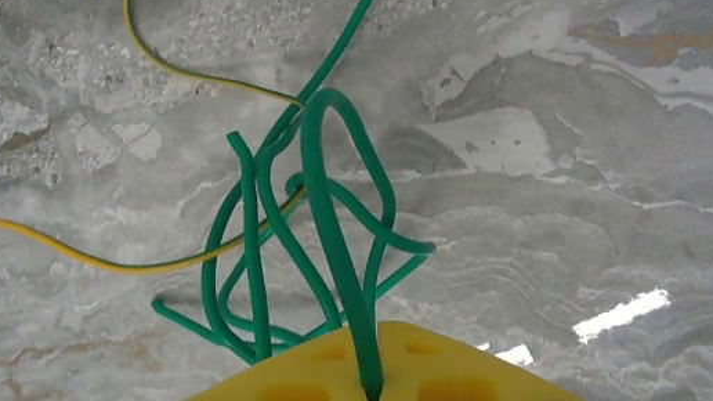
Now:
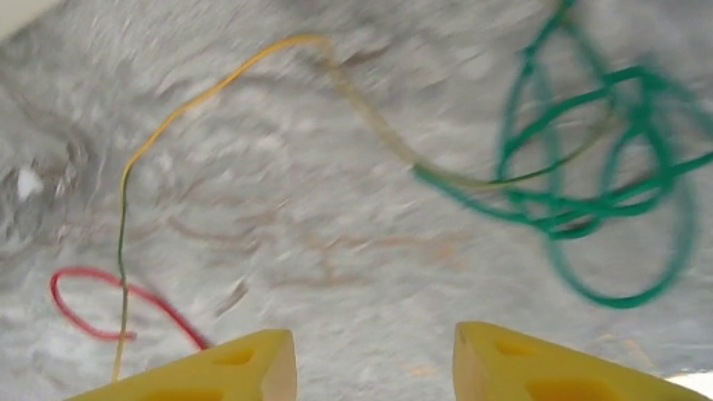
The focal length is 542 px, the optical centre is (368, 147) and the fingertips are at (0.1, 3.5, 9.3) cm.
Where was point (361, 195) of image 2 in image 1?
[41, 299]
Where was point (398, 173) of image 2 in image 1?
[79, 270]
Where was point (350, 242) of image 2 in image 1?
[36, 353]
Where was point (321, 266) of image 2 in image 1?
[7, 384]
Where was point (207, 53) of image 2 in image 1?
out of view
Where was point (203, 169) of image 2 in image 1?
out of view
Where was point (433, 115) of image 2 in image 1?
[107, 202]
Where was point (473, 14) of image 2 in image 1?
[132, 89]
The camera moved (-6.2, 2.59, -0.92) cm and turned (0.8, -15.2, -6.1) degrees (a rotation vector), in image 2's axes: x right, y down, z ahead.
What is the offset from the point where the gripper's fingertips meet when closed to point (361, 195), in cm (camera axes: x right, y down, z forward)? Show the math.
In image 1: (41, 299)
Lens distortion: small
Without the rotation = (41, 299) rotated by (-0.8, 15.2, 6.1) degrees = (200, 265)
Disparity in x = 200 - 361 = -161 px
Pixels from centre = 200 - 368 = -168 px
Depth = (focal length * move right - pixels from centre * move ahead) / disparity = (542 * (-6.2) - (-168) * (-0.92)) / (-161) = (-3360.4 - 154.56) / (-161) = -3514.96 / (-161) = 21.8 cm
Right of the camera = (x - centre x) * depth / focal length = (361 - 368) * 21.8 / 542 = -0.3 cm
Down from the camera = (y - centre y) * depth / focal length = (195 - 147) * 21.8 / 542 = 1.9 cm
Offset = (right, down, depth) - fingertips = (-0.3, 1.9, 21.8) - (0.1, 3.5, 9.3) = (-0.4, -1.6, 12.5) cm
Would the fingertips close on that exact spot? no
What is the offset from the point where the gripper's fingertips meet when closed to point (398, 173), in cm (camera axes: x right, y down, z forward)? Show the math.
In image 1: (79, 270)
Lens distortion: small
Without the rotation = (79, 270) rotated by (-0.8, 15.2, 6.1) degrees = (233, 244)
Disparity in x = 233 - 398 = -165 px
Pixels from centre = 233 - 368 = -135 px
Depth = (focal length * move right - pixels from centre * move ahead) / disparity = (542 * (-6.2) - (-135) * (-0.92)) / (-165) = (-3360.4 - 124.2) / (-165) = -3484.6 / (-165) = 21.1 cm
Right of the camera = (x - centre x) * depth / focal length = (398 - 368) * 21.1 / 542 = 1.2 cm
Down from the camera = (y - centre y) * depth / focal length = (173 - 147) * 21.1 / 542 = 1.0 cm
Offset = (right, down, depth) - fingertips = (1.2, 1.0, 21.1) - (0.1, 3.5, 9.3) = (1.1, -2.5, 11.8) cm
Would the fingertips close on that exact spot? no
